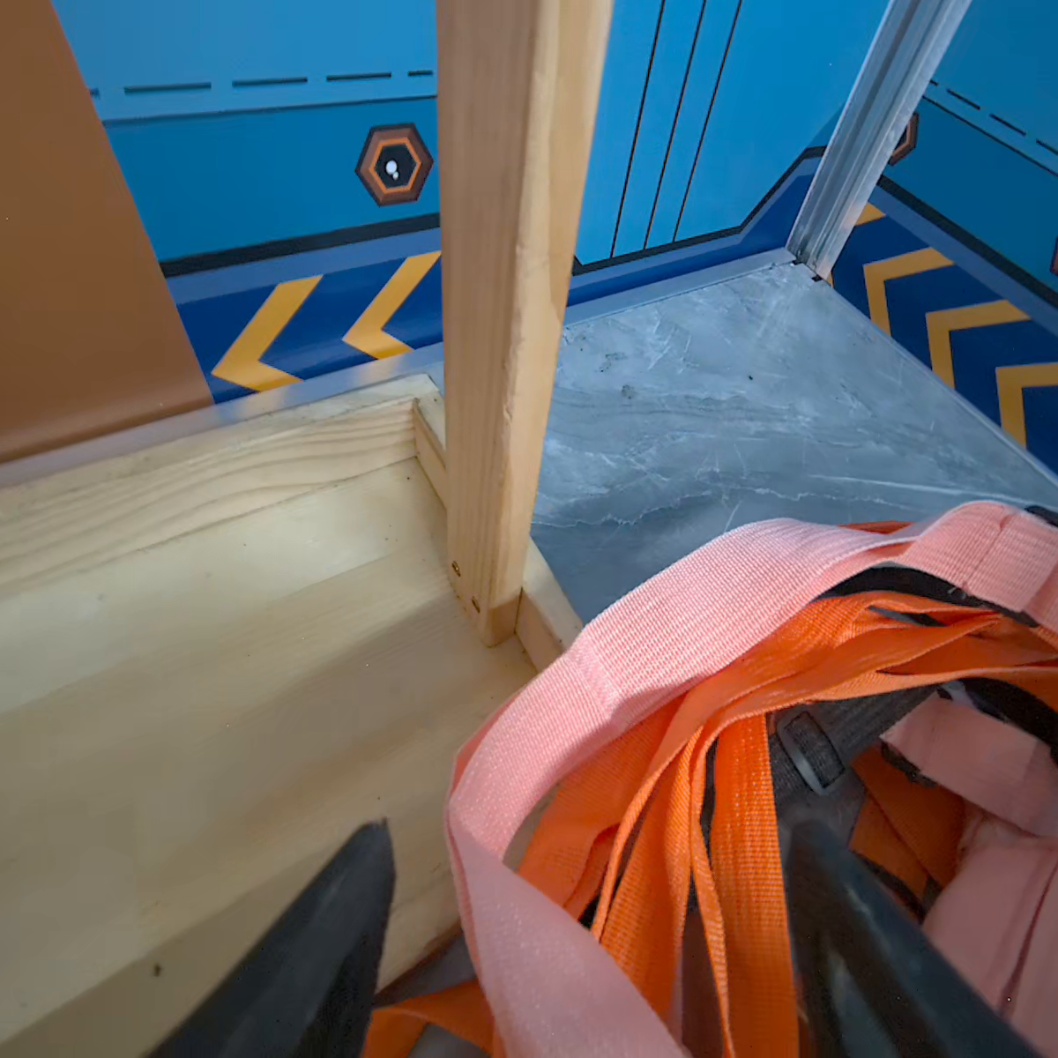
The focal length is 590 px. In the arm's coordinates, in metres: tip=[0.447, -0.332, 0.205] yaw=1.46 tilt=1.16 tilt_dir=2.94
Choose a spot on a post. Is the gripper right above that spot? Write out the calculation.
Post: pixel (521, 53)
Going straight down, the gripper lands at: (504, 963)
Offset right in the image ≈ -0.027 m, ignoring height (the point only appears right of the landing spot because of the viewpoint)
Offset up in the image ≈ 0.114 m
Image right, in the arm's axes = (cos(yaw), sin(yaw)) = (cos(1.46), sin(1.46)) = (0.111, 0.994)
Image up, in the arm's axes = (-sin(yaw), cos(yaw)) = (-0.994, 0.111)
Move = offset right * image right + offset up * image up = -0.027 * (0.111, 0.994) + 0.114 * (-0.994, 0.111) = (-0.116, -0.014) m
Goal = tip + move = (0.447, -0.332) + (-0.116, -0.014) = (0.331, -0.346) m
Length of the move = sqrt((-0.116)^2 + (-0.014)^2) = 0.117 m
Lined up (within 0.02 m)? 0.117 >= 0.02, so no
